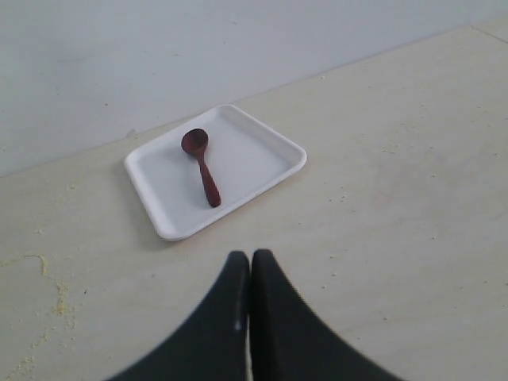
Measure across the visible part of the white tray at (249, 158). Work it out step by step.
Real size ≈ 19.9 cm
Edges: (143, 203), (274, 131)
Size in pixels = √((274 - 143)² + (203 - 131)²) = 149 px
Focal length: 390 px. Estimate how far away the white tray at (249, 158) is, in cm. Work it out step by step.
Distance = focal length · real size / size in pixels = 390 · 19.9 / 149 = 52.1 cm
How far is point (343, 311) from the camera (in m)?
0.303
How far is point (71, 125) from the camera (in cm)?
67.8
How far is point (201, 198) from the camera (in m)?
0.478
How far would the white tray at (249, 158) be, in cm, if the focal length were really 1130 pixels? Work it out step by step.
Distance = focal length · real size / size in pixels = 1130 · 19.9 / 149 = 150.9 cm
